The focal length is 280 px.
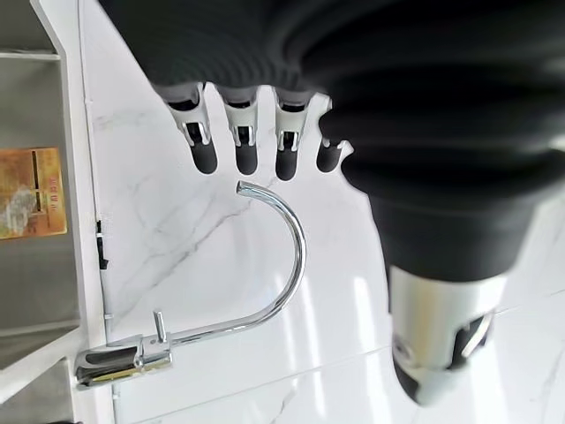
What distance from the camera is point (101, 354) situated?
0.31m

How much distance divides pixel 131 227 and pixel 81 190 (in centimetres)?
8.6

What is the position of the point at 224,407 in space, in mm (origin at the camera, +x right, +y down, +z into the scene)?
(-102, 308, 470)

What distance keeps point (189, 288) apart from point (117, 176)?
223 millimetres

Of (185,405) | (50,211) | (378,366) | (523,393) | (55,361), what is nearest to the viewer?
(55,361)

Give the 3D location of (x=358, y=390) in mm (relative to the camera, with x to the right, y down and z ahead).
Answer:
(152, 326, 546)

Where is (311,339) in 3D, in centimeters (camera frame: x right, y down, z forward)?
(5.3, 21.5, 52.9)

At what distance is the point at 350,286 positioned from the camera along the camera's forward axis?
565mm

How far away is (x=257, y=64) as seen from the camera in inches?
2.49

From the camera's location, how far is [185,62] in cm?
6.7

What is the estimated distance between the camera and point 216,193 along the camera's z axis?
0.51m

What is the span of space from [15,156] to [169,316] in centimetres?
29.8

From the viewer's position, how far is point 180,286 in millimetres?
467

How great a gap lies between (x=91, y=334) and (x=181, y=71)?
15.86 inches

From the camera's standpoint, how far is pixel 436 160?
4.7cm

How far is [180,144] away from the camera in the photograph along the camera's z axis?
0.49 meters

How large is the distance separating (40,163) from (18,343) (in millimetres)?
209

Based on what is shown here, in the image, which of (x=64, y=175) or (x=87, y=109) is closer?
(x=64, y=175)

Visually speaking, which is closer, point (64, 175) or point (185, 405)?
point (64, 175)

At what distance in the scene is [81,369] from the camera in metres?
0.30

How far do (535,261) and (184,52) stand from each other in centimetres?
96.4

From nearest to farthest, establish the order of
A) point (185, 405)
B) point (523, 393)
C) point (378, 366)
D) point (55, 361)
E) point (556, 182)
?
point (556, 182)
point (55, 361)
point (185, 405)
point (378, 366)
point (523, 393)

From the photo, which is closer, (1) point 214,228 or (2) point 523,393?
(1) point 214,228
